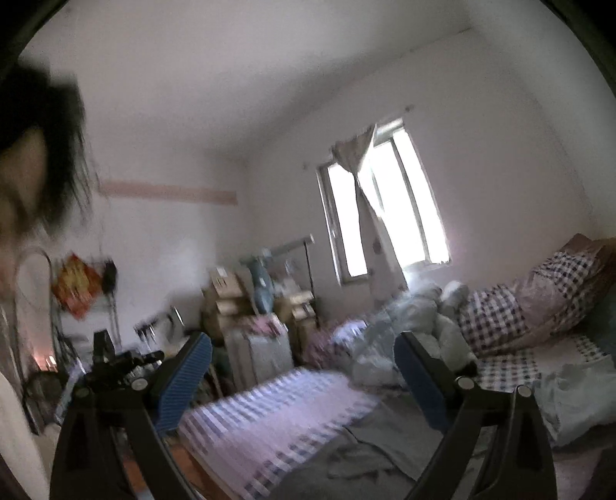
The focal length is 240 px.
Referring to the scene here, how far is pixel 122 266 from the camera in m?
1.736

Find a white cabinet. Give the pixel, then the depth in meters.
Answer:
[262, 346], 1.567 meters

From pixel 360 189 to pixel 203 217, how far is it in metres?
1.712

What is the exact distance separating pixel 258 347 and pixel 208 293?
2.750 ft

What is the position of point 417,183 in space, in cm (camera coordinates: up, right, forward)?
(64.1, 87.3, 159.6)

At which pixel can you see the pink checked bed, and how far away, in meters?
(270, 415), 0.797 meters

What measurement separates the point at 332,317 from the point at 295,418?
1357 mm

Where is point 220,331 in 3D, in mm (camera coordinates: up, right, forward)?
(-548, -700, 1878)

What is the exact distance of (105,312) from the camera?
1.535 metres

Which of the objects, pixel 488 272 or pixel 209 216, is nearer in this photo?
pixel 488 272

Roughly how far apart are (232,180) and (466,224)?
8.688 feet

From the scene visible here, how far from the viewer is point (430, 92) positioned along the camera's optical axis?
1.286m

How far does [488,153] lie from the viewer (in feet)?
3.542

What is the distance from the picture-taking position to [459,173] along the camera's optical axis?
4.145 feet

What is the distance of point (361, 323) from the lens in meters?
1.433

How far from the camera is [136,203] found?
6.339ft

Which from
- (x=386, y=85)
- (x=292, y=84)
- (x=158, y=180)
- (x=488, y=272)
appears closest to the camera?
(x=488, y=272)

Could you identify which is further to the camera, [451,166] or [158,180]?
[158,180]

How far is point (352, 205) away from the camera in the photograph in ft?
6.490

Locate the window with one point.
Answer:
[384,206]
